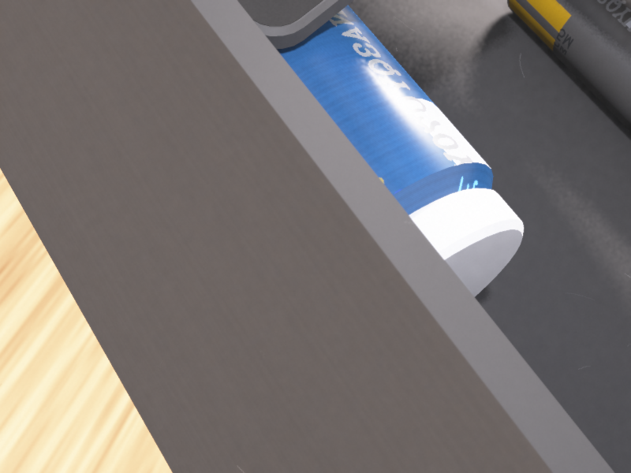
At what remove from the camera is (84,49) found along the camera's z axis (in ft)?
0.612

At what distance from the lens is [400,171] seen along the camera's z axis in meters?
0.202

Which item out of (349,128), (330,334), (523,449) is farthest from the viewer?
(349,128)

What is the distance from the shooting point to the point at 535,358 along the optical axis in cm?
28.8

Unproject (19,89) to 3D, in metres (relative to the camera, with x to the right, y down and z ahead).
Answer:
(-0.085, -0.042, 0.225)

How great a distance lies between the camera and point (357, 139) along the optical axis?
206 mm

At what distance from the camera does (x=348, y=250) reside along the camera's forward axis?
13.2 centimetres

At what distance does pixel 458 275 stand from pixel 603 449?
102 mm

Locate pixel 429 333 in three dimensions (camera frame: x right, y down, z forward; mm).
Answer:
(18, 15, 122)

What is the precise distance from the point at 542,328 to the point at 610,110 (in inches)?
6.44

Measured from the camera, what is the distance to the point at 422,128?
21.3 cm

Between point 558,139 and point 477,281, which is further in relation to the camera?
point 558,139

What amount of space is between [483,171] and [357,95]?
0.137 feet

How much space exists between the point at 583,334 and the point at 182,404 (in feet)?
0.570

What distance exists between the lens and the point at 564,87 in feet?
1.368

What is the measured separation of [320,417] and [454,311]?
0.043 m

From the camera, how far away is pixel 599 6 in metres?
0.393

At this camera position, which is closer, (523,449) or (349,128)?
(523,449)

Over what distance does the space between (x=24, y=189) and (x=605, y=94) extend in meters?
0.291

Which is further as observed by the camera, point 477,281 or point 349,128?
point 477,281

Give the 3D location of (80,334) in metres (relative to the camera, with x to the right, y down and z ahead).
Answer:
(-0.069, 0.029, 0.231)

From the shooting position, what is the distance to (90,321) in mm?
232

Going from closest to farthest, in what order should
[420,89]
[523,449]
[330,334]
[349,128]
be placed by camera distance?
1. [523,449]
2. [330,334]
3. [349,128]
4. [420,89]
